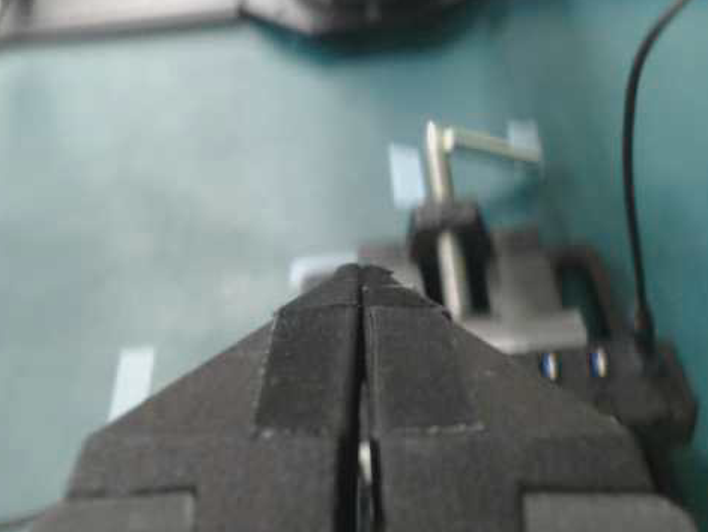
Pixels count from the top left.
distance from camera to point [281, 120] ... 65.6 cm
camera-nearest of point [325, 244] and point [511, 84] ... Point [325, 244]
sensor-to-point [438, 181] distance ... 53.6 cm
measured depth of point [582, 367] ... 40.2 cm
